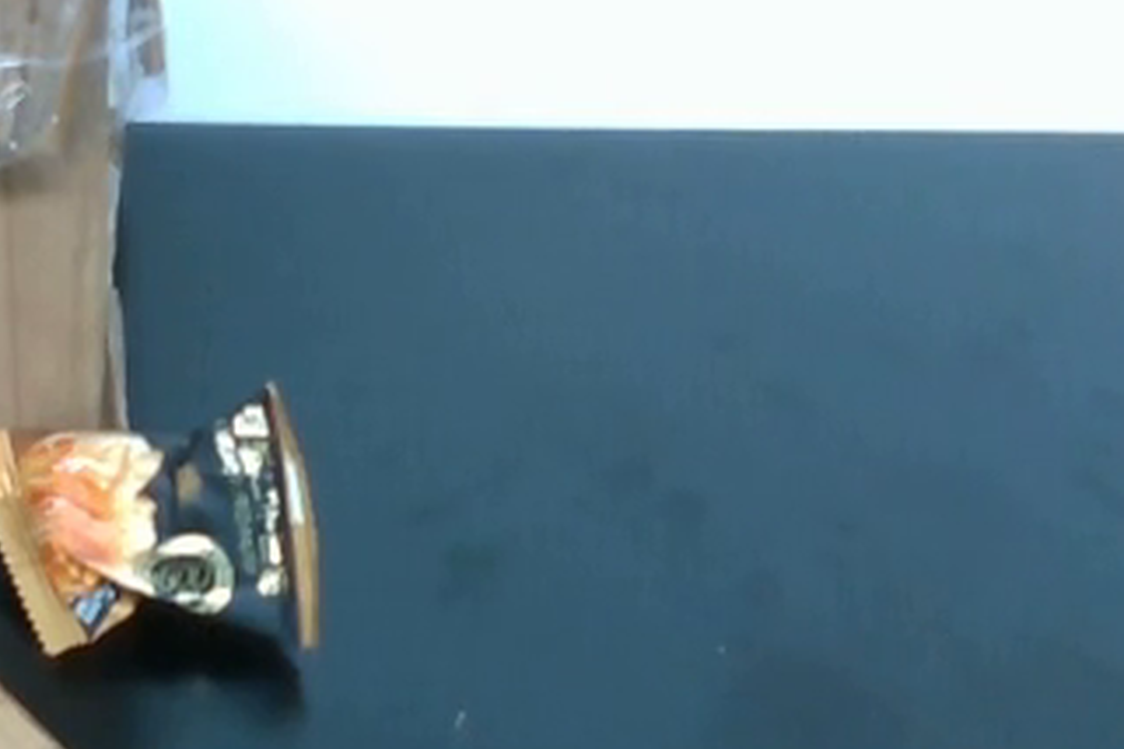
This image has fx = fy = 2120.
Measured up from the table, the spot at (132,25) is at 121 millimeters.
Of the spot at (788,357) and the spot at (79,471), the spot at (788,357) is lower.
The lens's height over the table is 307 millimeters.
